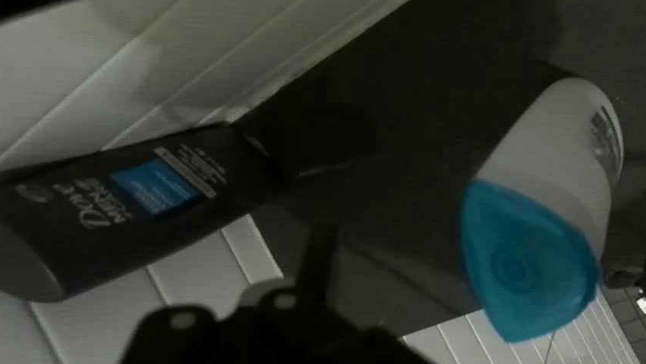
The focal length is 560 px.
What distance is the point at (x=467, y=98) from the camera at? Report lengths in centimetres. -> 37.0 centimeters
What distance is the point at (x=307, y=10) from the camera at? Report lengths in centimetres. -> 31.0 centimeters
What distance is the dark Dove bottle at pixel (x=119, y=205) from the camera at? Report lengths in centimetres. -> 34.0 centimeters
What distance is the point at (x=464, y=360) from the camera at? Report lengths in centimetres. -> 63.5 centimeters
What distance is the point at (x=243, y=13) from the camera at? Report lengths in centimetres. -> 27.4 centimeters
